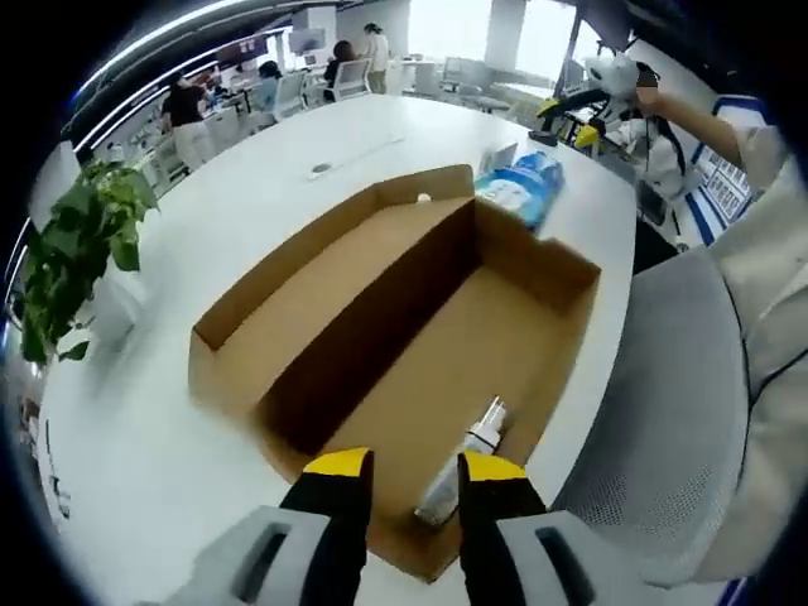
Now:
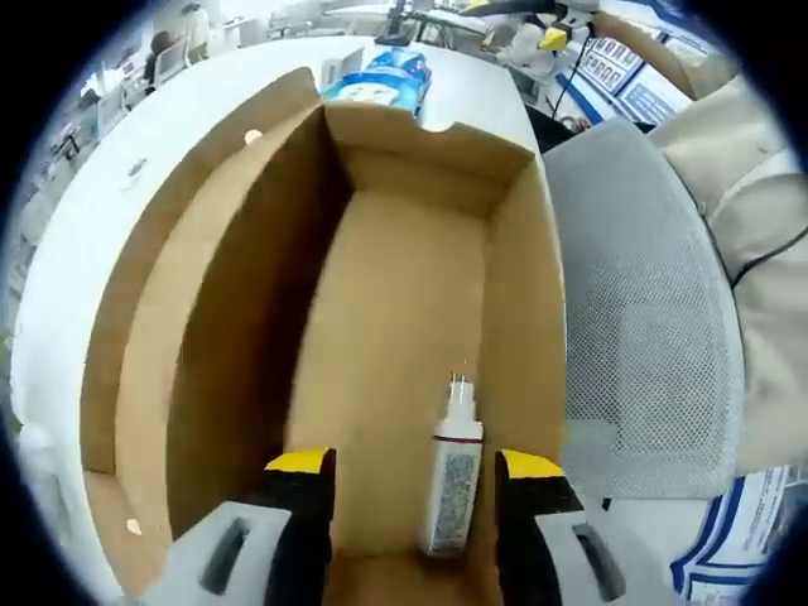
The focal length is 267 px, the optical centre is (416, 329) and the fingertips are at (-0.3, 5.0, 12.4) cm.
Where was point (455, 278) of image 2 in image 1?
[523, 347]
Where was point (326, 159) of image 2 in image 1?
[467, 233]
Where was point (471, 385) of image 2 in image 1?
[504, 410]
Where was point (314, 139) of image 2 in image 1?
[463, 219]
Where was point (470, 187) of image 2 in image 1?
[554, 288]
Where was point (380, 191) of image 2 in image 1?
[496, 270]
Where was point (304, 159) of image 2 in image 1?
[453, 232]
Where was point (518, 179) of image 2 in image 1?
[584, 290]
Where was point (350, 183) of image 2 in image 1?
[478, 257]
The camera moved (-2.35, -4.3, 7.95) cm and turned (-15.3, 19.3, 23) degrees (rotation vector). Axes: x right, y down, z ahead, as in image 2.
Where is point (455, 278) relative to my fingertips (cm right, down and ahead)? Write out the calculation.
In image 1: (523, 347)
Lens distortion: too large to triangulate
Depth by eye ≈ 20.3 cm
Right of the camera = (x - centre x) * depth / focal length = (455 - 416) * 20.3 / 267 = 3.0 cm
Down from the camera = (y - centre y) * depth / focal length = (278 - 329) * 20.3 / 267 = -3.9 cm
From the fingertips = (right, down, depth) - fingertips = (3.0, -3.9, 20.3) - (-0.3, 5.0, 12.4) = (3.3, -8.9, 7.9) cm
Would the fingertips close on that exact spot? no
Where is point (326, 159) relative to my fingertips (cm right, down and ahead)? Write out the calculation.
In image 1: (467, 233)
Lens distortion: too large to triangulate
Depth by eye ≈ 15.9 cm
Right of the camera ≈ -6.6 cm
Down from the camera ≈ -12.6 cm
From the fingertips = (right, down, depth) - fingertips = (-6.6, -12.6, 15.9) - (-0.3, 5.0, 12.4) = (-6.3, -17.6, 3.5) cm
Would the fingertips close on that exact spot? no
